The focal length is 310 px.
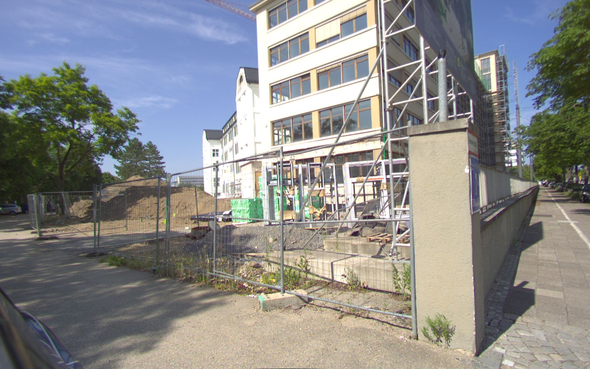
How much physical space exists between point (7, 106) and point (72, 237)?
14.5 metres

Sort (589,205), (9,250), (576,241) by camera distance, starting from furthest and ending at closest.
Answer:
(589,205) → (9,250) → (576,241)

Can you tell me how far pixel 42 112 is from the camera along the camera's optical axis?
22.6 m

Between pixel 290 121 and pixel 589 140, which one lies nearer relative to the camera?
pixel 589 140

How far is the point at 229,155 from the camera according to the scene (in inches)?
2987

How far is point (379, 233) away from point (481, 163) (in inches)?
187

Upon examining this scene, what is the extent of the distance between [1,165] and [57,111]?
1027 cm

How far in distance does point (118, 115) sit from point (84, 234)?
42.3ft

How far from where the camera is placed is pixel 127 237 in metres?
13.7

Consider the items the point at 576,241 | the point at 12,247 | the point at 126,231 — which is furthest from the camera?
the point at 126,231

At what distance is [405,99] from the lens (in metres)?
4.30

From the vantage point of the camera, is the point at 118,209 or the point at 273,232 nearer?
the point at 273,232

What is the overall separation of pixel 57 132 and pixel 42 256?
51.3ft

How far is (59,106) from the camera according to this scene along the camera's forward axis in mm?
21687

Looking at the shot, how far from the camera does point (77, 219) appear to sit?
22806mm

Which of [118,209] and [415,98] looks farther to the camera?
[118,209]

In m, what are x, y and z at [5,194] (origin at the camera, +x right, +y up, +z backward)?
(-39.70, -1.52, -42.79)

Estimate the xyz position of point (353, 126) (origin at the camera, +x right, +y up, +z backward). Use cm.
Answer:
(729, 639, -3565)

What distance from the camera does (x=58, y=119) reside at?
2169 centimetres

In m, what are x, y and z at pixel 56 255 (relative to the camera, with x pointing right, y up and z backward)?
(-7.06, -2.12, -9.25)

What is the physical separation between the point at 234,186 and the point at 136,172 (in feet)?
98.8

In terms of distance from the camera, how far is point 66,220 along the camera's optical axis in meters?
22.0

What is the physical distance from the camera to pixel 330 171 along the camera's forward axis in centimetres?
1160
